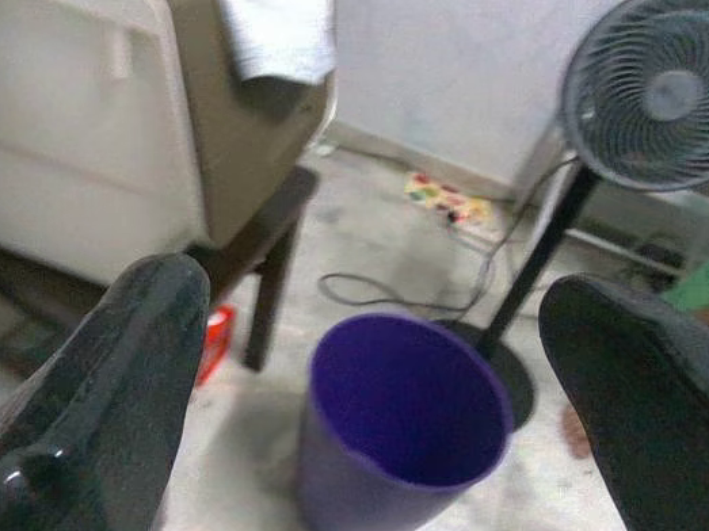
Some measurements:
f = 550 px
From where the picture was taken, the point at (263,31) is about 15.8 inches away.
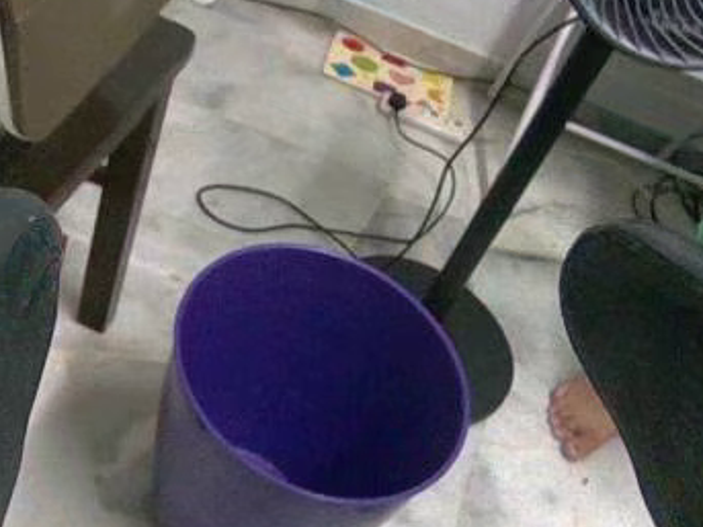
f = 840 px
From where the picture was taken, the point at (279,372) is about 37.1 inches away.
